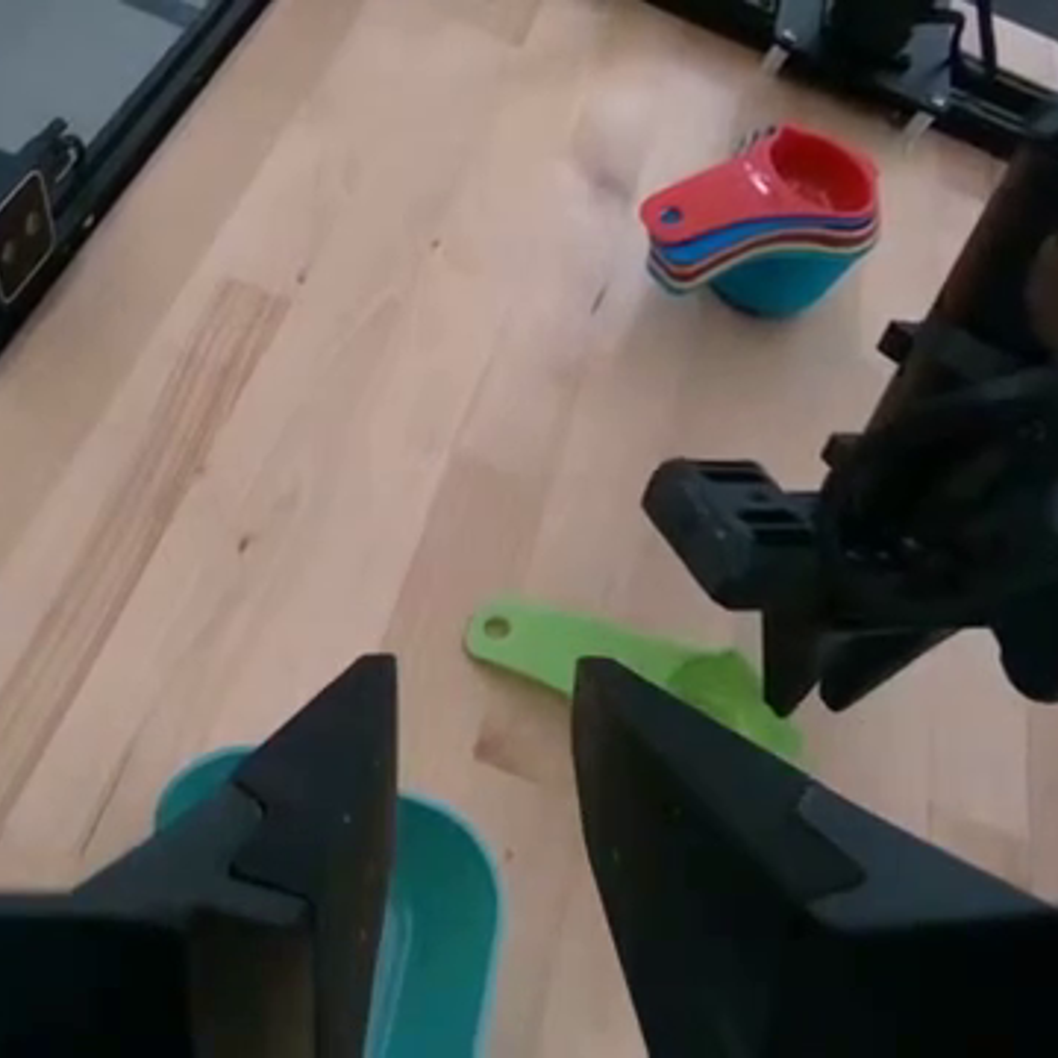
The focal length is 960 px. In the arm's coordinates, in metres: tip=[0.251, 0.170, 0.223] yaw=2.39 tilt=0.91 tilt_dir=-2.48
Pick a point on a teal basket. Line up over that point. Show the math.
Teal basket: pixel (433, 997)
Spot straight below the gripper: (281, 947)
Error right in the picture ≈ 0.043 m
Error up in the picture ≈ -0.017 m
Picture right, in the arm's axes = (cos(yaw), sin(yaw)) = (cos(2.39), sin(2.39)) = (-0.731, 0.683)
Picture up, in the arm's axes = (-sin(yaw), cos(yaw)) = (-0.683, -0.731)
Move = error right × picture right + error up × picture up = 0.043 × (-0.731, 0.683) + (-0.017) × (-0.683, -0.731) = (-0.020, 0.042) m
Target = tip + move = (0.251, 0.170) + (-0.020, 0.042) = (0.231, 0.212) m
Distance to move = √((-0.020)² + 0.042²) = 0.047 m
Already lined up (within 0.02 m)? 0.047 ≥ 0.02, so no
